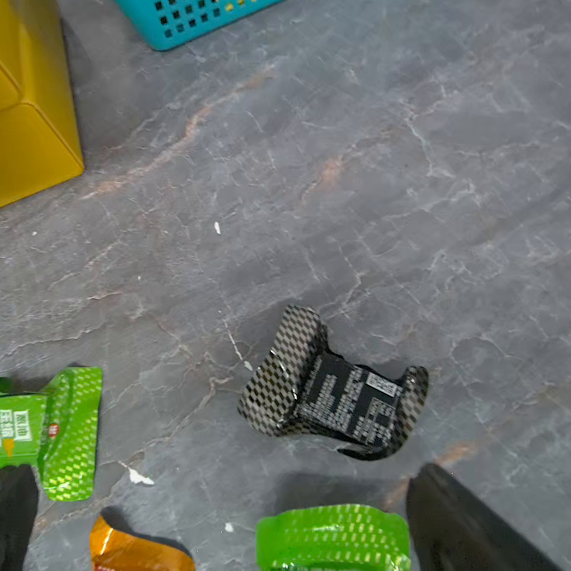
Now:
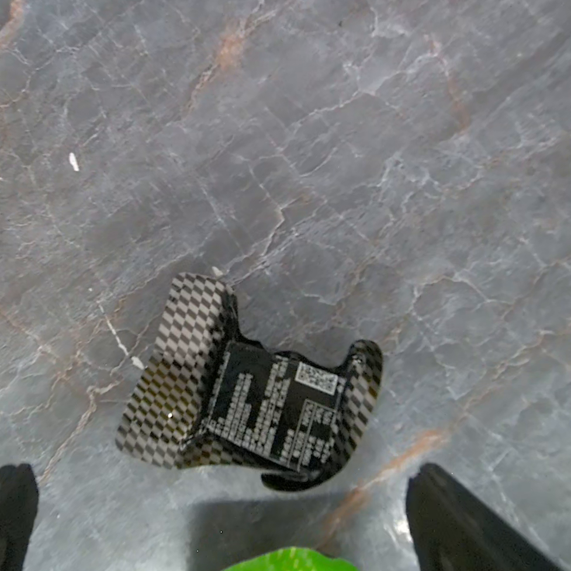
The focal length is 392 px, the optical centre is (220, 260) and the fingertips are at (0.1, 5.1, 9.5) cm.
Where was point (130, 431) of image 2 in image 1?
[245, 405]
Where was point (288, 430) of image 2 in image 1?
[360, 417]
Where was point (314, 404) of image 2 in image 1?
[379, 401]
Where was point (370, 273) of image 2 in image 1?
[420, 326]
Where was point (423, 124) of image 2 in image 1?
[461, 233]
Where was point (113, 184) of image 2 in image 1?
[243, 245]
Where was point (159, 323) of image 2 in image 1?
[273, 334]
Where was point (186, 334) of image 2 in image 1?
[293, 342]
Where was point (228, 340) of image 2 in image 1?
[319, 353]
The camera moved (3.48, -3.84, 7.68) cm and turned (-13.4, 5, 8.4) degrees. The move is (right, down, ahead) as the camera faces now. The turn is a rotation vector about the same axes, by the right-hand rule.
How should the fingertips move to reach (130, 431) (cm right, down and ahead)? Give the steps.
In image 1: (245, 405)
Lens distortion: small
Corrected for the turn = (245, 405) rotated by (13.4, -5, -8.4) degrees = (224, 305)
Disparity in y = 305 − 431 = -126 px
Pixels from centre = 305 − 260 = 45 px
Depth = (focal length × move down − pixels from centre × move ahead) / disparity = (392 × (-3.84) − 45 × 7.68) / (-126) = (-1505.28 − 345.6) / (-126) = -1850.88 / (-126) = 14.7 cm
Right of the camera ≈ -3.4 cm
Down from the camera ≈ 6.0 cm
From the fingertips = (right, down, depth) − fingertips = (-3.4, 6.0, 14.7) − (0.1, 5.1, 9.5) = (-3.5, 0.9, 5.2) cm
Between the fingers? no
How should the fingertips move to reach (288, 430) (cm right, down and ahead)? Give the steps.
In image 1: (360, 417)
Lens distortion: small
Corrected for the turn = (360, 417) rotated by (13.4, -5, -8.4) degrees = (329, 298)
Disparity in y = 298 − 430 = -132 px
Pixels from centre = 298 − 260 = 38 px
Depth = (focal length × move down − pixels from centre × move ahead) / disparity = (392 × (-3.84) − 38 × 7.68) / (-132) = (-1505.28 − 291.84) / (-132) = -1797.12 / (-132) = 13.6 cm
Right of the camera ≈ 2.4 cm
Down from the camera ≈ 5.5 cm
From the fingertips = (right, down, depth) − fingertips = (2.4, 5.5, 13.6) − (0.1, 5.1, 9.5) = (2.3, 0.4, 4.1) cm
Between the fingers? no
